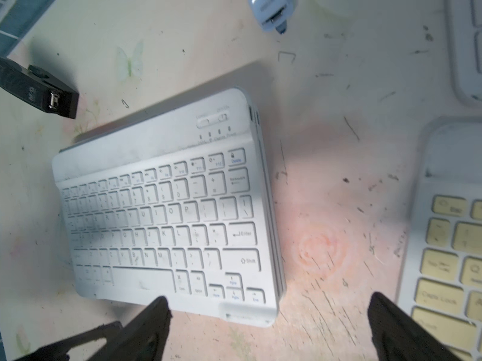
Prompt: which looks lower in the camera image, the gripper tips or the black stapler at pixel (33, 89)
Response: The gripper tips are lower in the camera image.

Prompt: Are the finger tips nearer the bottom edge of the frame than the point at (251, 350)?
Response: No.

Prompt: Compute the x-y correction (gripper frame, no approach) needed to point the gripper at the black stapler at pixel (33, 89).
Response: Go 24.5 cm left and 7.8 cm up.

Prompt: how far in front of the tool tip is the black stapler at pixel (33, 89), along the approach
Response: The black stapler at pixel (33, 89): 17.0 cm.

